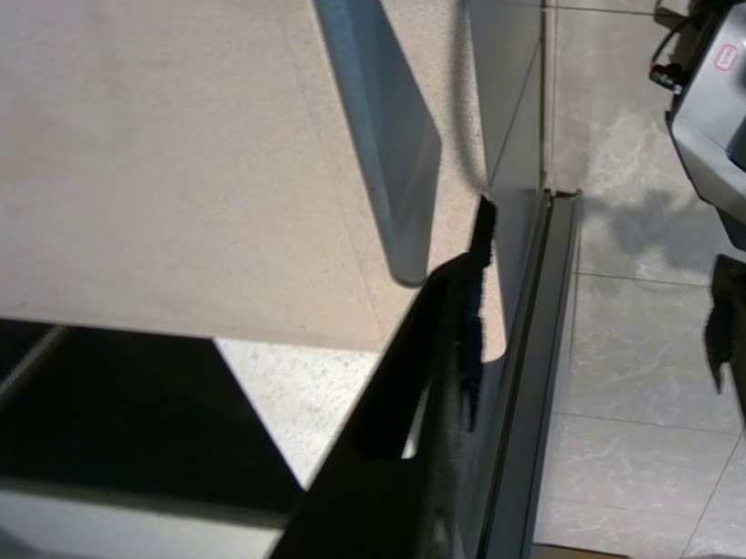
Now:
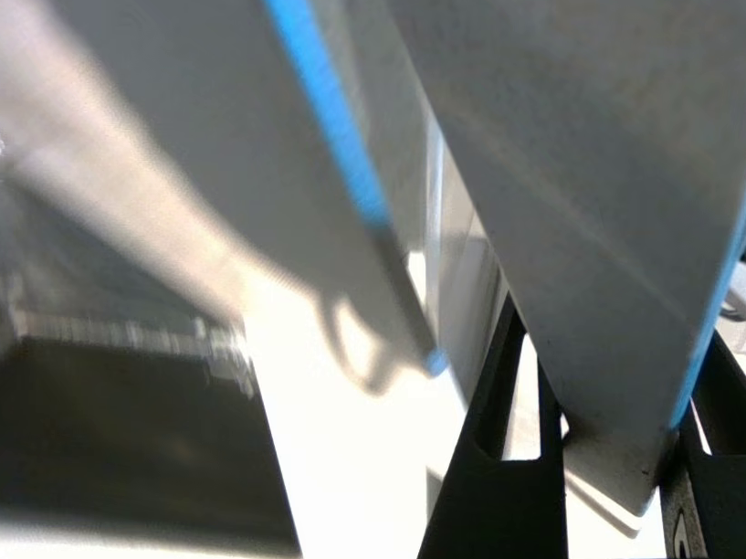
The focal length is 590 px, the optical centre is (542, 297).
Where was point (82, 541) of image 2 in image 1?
[144, 504]
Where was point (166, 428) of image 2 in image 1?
[213, 399]
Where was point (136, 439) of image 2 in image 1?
[186, 410]
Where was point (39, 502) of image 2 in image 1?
[106, 469]
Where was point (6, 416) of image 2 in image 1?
[76, 390]
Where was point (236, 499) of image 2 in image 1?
[275, 467]
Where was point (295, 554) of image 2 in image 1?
hidden
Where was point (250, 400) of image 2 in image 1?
hidden
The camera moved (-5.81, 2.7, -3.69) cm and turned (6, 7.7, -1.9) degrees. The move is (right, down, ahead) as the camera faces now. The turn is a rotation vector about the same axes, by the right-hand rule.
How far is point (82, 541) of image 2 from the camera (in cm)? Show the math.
Same point in image 1: (144, 504)
Lens distortion: too large to triangulate
Depth ≈ 55.8 cm
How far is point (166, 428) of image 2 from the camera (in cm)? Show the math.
Same point in image 1: (213, 399)
Lens distortion: small
Without the rotation = (213, 399) rotated by (-6, -7.7, 1.9) degrees = (85, 463)
Parallax in x = 85 - 166 = -81 px
Pixels from centre = 85 - 542 = -457 px
Depth = (focal length × move right - pixels from centre × move ahead) / parallax = (590 × (-5.81) - (-457) × (-3.69)) / (-81) = (-3427.9 - 1686.33) / (-81) = -5114.23 / (-81) = 63.1 cm
